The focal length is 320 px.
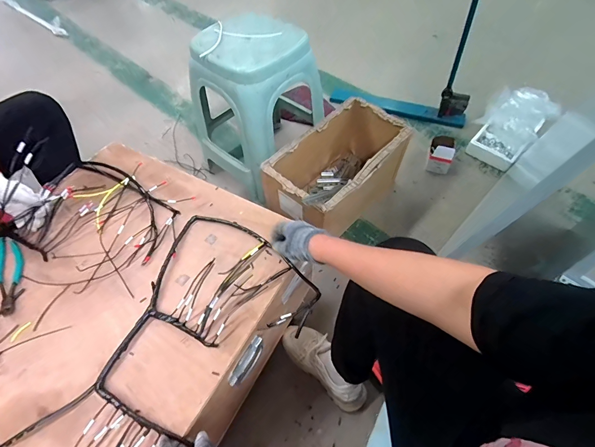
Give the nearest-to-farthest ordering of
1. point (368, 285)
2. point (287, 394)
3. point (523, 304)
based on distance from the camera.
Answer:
point (523, 304), point (368, 285), point (287, 394)

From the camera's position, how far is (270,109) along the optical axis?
35.48 inches

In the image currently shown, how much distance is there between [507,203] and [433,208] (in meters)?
0.257

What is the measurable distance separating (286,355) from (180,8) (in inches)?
86.59

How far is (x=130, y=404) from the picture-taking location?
0.540 m

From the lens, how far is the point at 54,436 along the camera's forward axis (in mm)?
513

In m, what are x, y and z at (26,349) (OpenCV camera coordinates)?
(-0.502, 0.234, 0.592)

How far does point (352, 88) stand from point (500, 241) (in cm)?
93.7

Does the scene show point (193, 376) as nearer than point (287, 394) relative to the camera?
Yes

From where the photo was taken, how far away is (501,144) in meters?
1.232

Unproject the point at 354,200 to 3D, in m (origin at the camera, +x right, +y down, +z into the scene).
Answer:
(0.192, -0.077, 1.085)

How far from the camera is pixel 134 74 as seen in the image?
1.592m

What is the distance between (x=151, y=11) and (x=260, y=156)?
177.3 cm

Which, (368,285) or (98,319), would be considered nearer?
(368,285)

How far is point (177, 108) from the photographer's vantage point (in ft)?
4.745

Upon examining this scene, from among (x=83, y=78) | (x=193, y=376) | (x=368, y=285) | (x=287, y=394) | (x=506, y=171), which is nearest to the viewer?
(x=368, y=285)

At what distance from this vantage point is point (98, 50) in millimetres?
1800

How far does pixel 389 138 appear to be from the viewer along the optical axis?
1.081 m

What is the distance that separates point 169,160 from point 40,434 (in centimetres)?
95.3

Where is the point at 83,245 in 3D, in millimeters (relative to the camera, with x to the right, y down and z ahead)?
(-478, 49, 712)

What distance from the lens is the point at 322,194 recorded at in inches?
34.62

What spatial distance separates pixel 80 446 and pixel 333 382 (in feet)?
1.609

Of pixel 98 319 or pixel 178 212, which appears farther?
pixel 178 212
